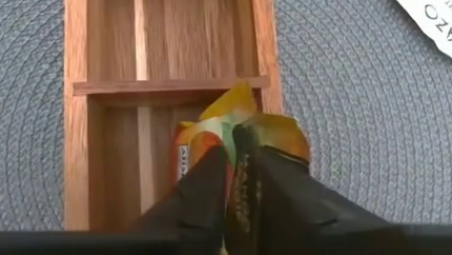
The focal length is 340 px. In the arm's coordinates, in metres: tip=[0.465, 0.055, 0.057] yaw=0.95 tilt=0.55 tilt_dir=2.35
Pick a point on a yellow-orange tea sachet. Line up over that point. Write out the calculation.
Yellow-orange tea sachet: at (233, 122)
Where the gripper would land: (217, 162)
Offset right in the image: about -0.002 m
Offset up in the image: about 0.012 m
Image right, in the arm's axes = (cos(yaw), sin(yaw)) = (cos(0.95), sin(0.95)) = (0.582, 0.813)
Image up, in the arm's axes = (-sin(yaw), cos(yaw)) = (-0.813, 0.582)
Move = offset right * image right + offset up * image up = -0.002 * (0.582, 0.813) + 0.012 * (-0.813, 0.582) = (-0.011, 0.005) m
Target = tip + move = (0.465, 0.055) + (-0.011, 0.005) = (0.454, 0.060) m
Length of the move = sqrt((-0.011)^2 + 0.005^2) = 0.012 m
Lined up before the move (within 0.02 m)? 0.012 < 0.02, so yes
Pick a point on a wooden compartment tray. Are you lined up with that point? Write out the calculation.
Wooden compartment tray: at (81, 37)
Where the gripper would land: (217, 162)
Offset right in the image: about -0.056 m
Offset up in the image: about 0.044 m
Image right, in the arm's axes = (cos(yaw), sin(yaw)) = (cos(0.95), sin(0.95)) = (0.582, 0.813)
Image up, in the arm's axes = (-sin(yaw), cos(yaw)) = (-0.813, 0.582)
Move = offset right * image right + offset up * image up = -0.056 * (0.582, 0.813) + 0.044 * (-0.813, 0.582) = (-0.068, -0.020) m
Target = tip + move = (0.465, 0.055) + (-0.068, -0.020) = (0.397, 0.035) m
Length of the move = sqrt((-0.068)^2 + (-0.020)^2) = 0.071 m
Lined up (within 0.02 m)? 0.071 >= 0.02, so no
